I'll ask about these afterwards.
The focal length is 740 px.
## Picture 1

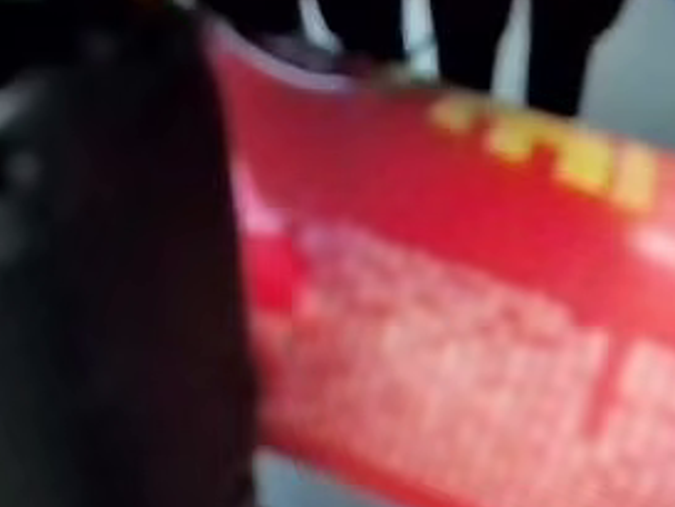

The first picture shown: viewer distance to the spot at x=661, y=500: 9 cm.
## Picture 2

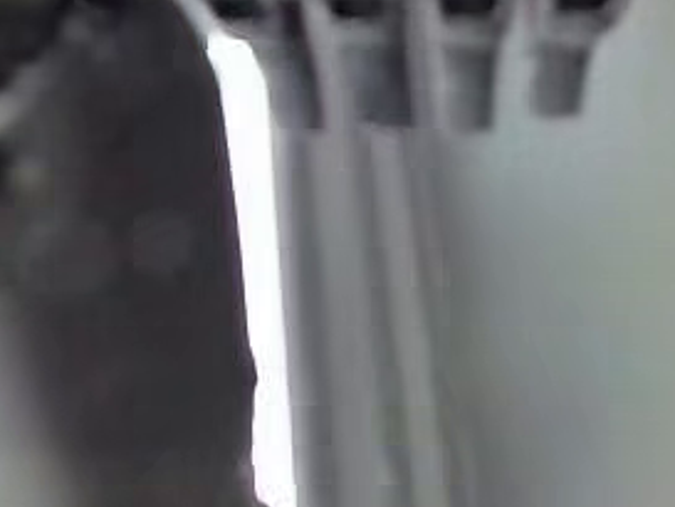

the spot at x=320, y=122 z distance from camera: 11 cm.
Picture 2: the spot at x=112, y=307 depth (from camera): 7 cm.
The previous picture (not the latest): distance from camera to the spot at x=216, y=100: 7 cm.
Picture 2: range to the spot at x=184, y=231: 7 cm.
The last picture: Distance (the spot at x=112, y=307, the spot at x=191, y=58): 2 cm.
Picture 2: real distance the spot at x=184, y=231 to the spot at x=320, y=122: 4 cm.
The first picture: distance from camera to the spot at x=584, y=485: 9 cm.
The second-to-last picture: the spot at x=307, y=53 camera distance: 10 cm.
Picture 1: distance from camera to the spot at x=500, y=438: 9 cm.
